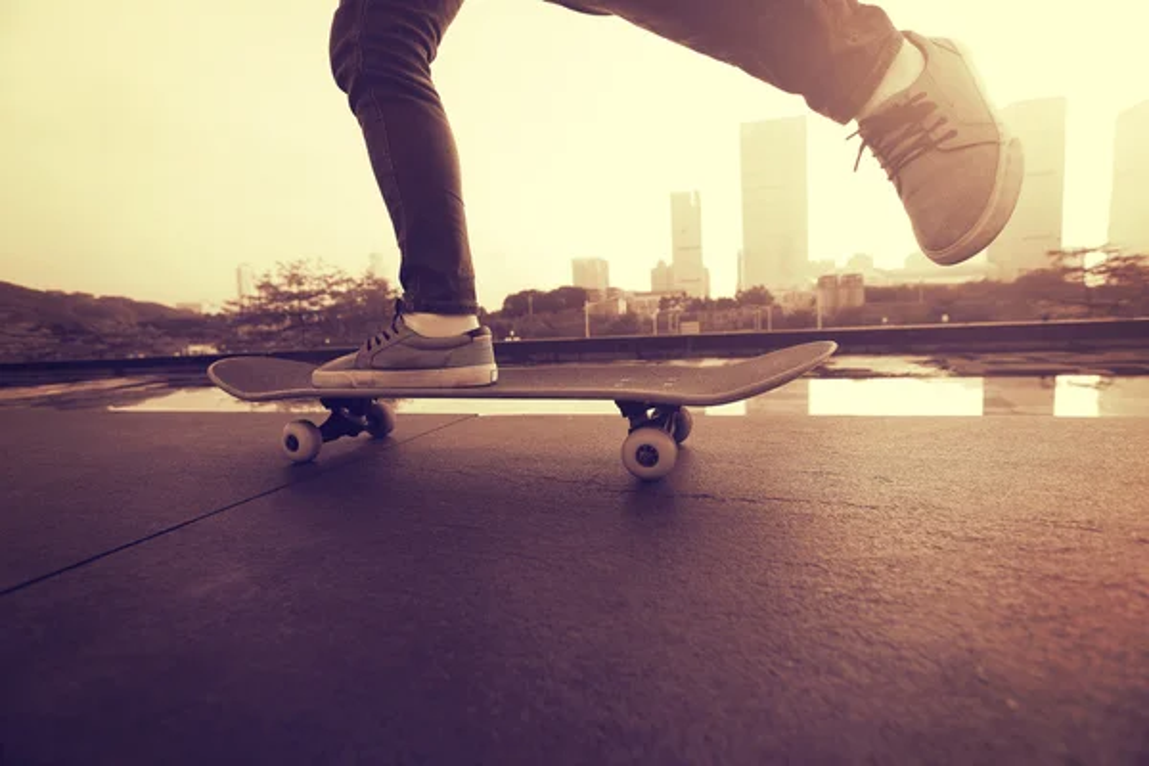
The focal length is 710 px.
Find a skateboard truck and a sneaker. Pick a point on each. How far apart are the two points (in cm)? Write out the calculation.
Skateboard truck: at (337, 426), depth: about 92.6 cm
Sneaker: at (946, 156), depth: about 79.4 cm
Difference across the image: about 78.9 cm
Depth difference = 92.6 - 79.4 = 13.2 cm
Straight-line distance = sqrt(difference across the image^2 + depth difference^2) = sqrt(78.9^2 + 13.2^2) = 80.0 cm
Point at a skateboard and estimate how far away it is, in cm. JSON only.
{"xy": [535, 382], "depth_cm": 83.2}
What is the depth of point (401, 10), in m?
0.771
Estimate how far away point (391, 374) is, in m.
0.805
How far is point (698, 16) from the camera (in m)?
0.729
